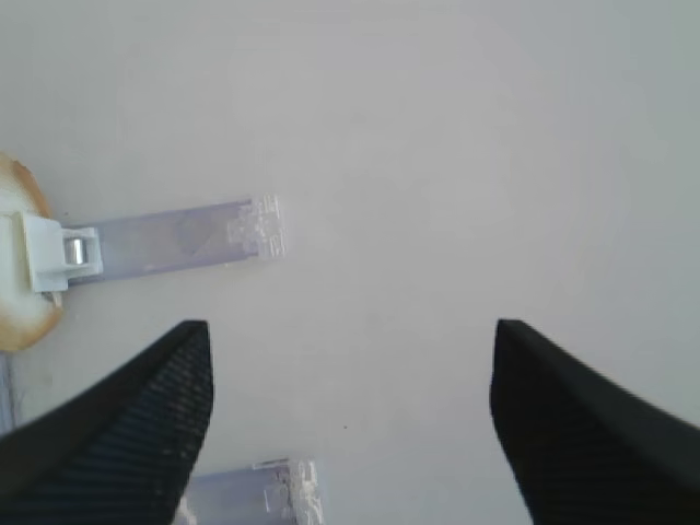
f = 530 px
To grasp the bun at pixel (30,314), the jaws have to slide left.
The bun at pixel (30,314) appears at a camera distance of 261 millimeters.
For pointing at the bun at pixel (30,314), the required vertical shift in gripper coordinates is down.
